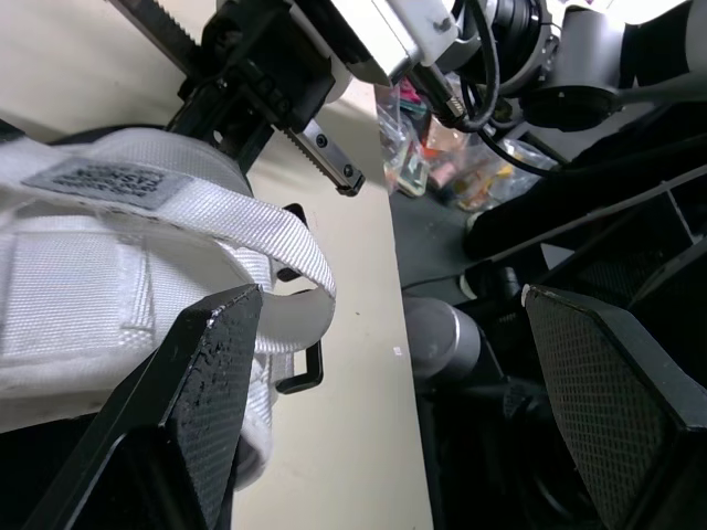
How far is the white strap at (166,210) from point (139,432) (centimetres)? Digits only. 6.3
From where this photo was taken, how far away is point (60,158) (centimetres)? Digits only. 11.9
Between the white strap at (166,210) and point (107,459), what's closest to the camera? point (107,459)
Where along the depth axis is point (4,99), counting from the camera (centimetres)? Digits only. 17.4
Along the viewing direction, how far away is point (167,200) (centimetres)? Digits only. 10.9
What's the camera depth reading for point (199,354) (centimetres)? Digits only. 6.9
